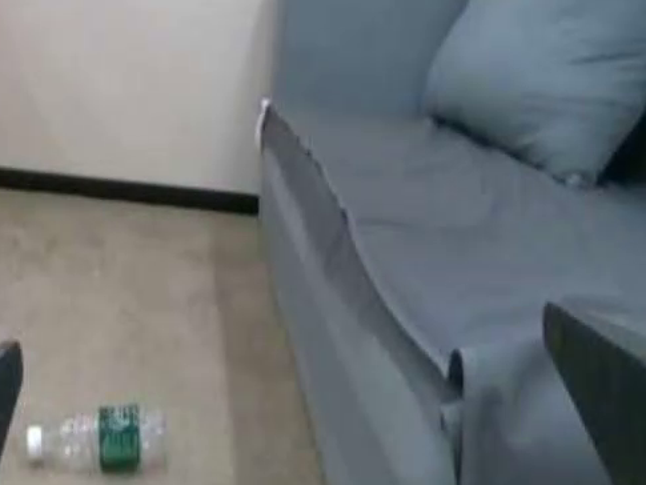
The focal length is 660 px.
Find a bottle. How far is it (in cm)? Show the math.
Position in the image: (120, 439)
Opposite edges: (27, 438), (164, 438)
Apparent size = 164 − 27 = 137 px
Actual size ≈ 18.0 cm
Depth = focal length × actual size ÷ apparent size = 660 × 18.0 ÷ 137 = 86.7 cm
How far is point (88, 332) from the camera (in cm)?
121.2
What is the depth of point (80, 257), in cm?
152.6
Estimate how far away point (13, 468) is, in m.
0.86
